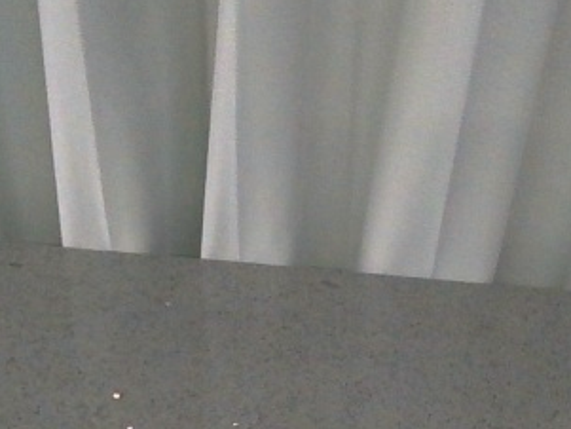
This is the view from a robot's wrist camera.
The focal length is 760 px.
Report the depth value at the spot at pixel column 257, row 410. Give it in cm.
50.8cm
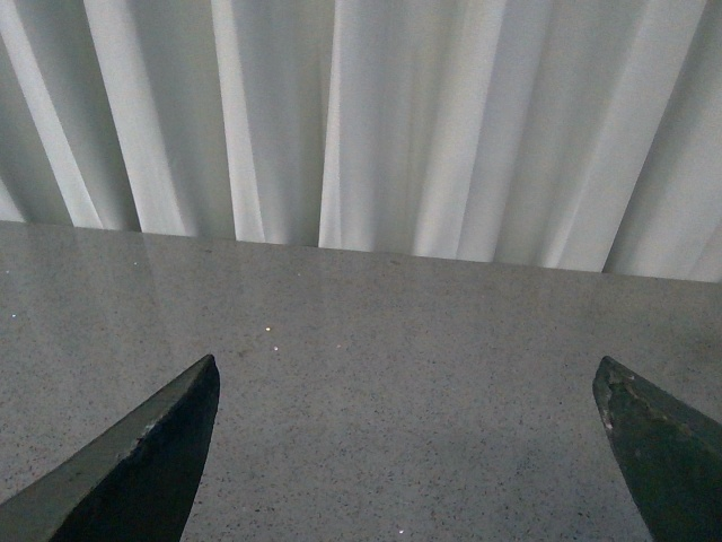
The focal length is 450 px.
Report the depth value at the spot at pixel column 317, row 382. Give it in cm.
46.0cm
